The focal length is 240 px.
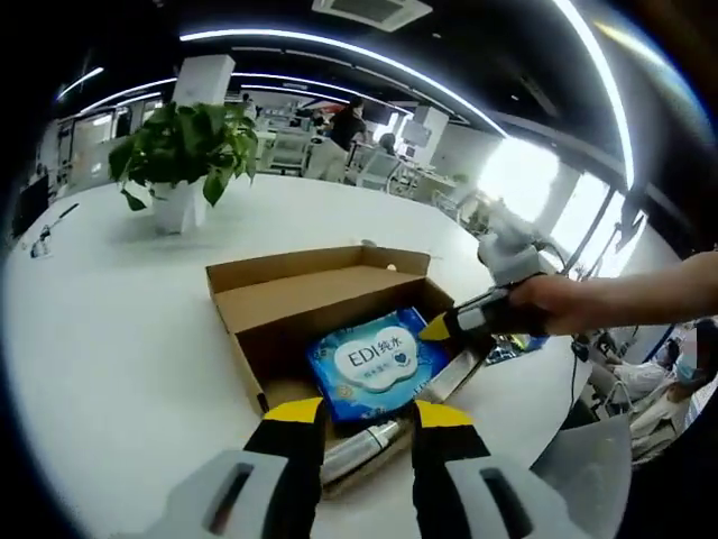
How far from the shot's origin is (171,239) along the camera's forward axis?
0.36 metres

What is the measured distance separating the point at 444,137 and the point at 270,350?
6405 mm

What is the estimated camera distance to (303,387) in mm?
253

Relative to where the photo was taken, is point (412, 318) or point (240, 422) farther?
point (412, 318)

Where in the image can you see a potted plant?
(180, 147)

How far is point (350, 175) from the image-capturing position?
2.45 meters

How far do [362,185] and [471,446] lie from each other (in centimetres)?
260.5

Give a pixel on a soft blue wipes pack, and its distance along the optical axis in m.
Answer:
(369, 364), 0.264 m

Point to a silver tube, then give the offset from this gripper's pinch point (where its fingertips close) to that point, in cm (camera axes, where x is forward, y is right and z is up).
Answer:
[359, 448], offset (6.5, -0.7, -9.8)

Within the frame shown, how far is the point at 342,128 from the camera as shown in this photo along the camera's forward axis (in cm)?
217.0

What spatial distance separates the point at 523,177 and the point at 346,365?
4934 mm

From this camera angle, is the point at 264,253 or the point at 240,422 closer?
the point at 240,422

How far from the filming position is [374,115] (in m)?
2.46

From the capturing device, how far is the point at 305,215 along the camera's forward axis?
62.6 cm

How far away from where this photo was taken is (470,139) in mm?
4304

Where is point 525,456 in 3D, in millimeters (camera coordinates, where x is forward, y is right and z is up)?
(241, 245, -257)

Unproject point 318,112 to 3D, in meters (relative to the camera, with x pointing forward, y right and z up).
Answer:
(4.825, -1.371, 4.768)

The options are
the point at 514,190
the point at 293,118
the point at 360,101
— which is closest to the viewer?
the point at 360,101

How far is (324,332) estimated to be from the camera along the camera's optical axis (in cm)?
27.3

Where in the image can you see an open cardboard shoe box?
[242, 337]

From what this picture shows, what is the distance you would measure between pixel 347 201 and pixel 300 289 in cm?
61.9
